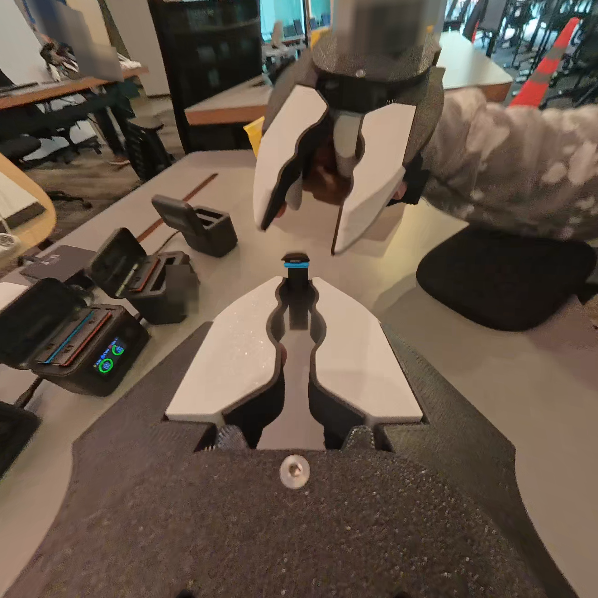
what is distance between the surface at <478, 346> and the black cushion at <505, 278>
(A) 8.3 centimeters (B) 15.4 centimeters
A
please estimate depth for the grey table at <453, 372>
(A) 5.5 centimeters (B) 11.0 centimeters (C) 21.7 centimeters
C
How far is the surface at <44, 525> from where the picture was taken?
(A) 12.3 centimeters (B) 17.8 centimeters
B
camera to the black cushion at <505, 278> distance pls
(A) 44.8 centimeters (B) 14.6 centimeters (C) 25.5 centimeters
C
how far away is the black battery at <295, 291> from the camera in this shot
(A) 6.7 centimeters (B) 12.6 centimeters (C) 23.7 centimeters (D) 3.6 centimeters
B
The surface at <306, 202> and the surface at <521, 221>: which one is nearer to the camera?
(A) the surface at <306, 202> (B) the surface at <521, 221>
B
